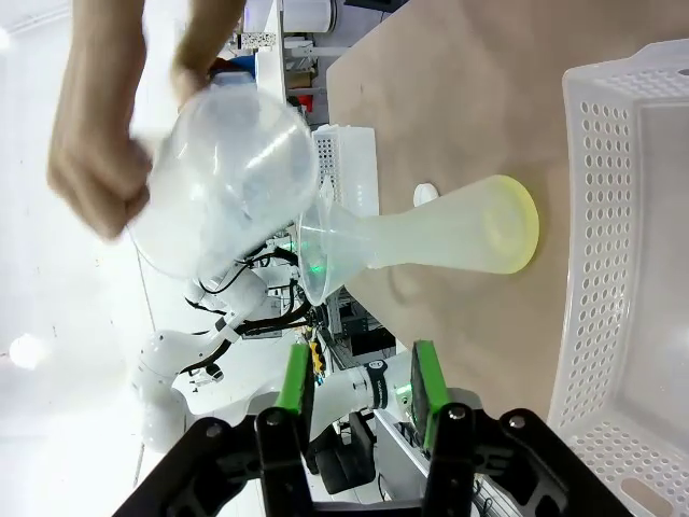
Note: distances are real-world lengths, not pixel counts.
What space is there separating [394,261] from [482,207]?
0.325ft

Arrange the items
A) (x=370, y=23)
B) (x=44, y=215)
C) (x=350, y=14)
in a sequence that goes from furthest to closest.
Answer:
(x=44, y=215) → (x=350, y=14) → (x=370, y=23)

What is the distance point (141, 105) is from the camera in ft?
13.058

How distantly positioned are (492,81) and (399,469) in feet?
3.661

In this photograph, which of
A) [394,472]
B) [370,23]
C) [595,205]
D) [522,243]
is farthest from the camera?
[370,23]

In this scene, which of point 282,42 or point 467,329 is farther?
point 282,42

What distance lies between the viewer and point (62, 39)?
3176 millimetres

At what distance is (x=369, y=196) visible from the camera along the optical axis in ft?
2.419

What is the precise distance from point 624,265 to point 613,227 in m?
0.036

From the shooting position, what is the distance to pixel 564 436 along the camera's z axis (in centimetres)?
26.7

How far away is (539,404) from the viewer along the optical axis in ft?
1.245

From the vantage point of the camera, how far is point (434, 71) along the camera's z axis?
47.9 centimetres

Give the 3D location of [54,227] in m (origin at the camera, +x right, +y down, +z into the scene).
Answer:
(-3.526, -0.456, 3.742)

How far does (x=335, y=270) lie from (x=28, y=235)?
5129mm

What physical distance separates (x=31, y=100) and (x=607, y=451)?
216.14 inches

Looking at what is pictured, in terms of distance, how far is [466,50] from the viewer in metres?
0.403

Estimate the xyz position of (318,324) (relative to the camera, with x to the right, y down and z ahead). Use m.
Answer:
(-0.174, 0.353, 2.308)

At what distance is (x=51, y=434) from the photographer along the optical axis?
10.597 feet

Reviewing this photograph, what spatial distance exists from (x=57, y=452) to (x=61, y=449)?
0.230 feet

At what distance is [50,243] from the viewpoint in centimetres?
375.7

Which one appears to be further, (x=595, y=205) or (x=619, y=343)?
(x=619, y=343)

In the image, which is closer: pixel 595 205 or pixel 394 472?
pixel 595 205

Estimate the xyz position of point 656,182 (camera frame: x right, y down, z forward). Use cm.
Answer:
(22.9, -6.2, 22.0)
